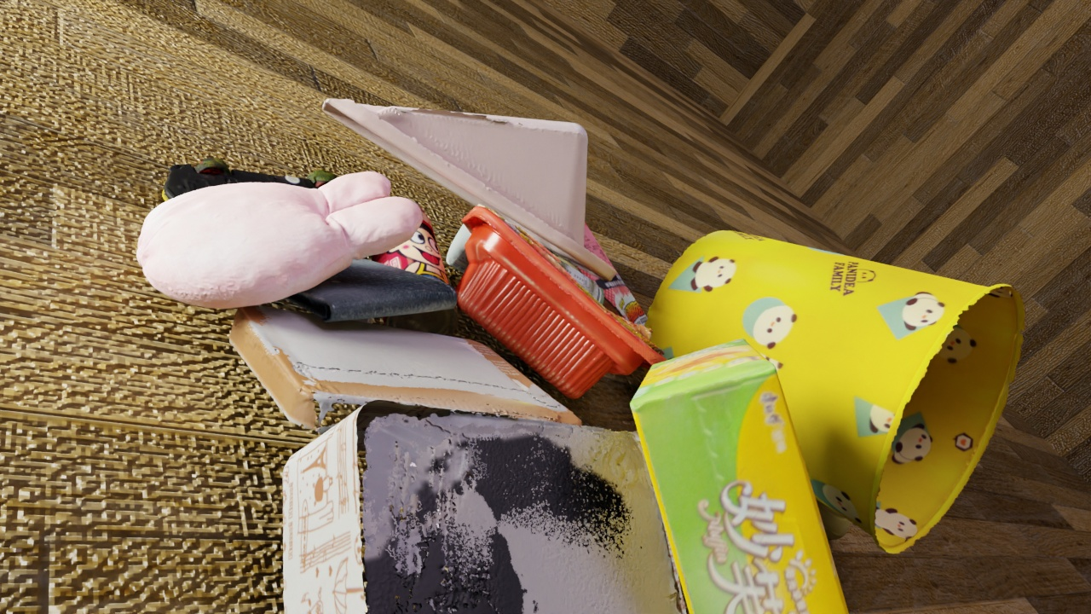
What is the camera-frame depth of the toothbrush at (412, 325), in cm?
49.2
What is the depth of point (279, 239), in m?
0.440
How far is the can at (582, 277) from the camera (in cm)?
73.4
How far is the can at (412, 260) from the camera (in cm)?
60.9
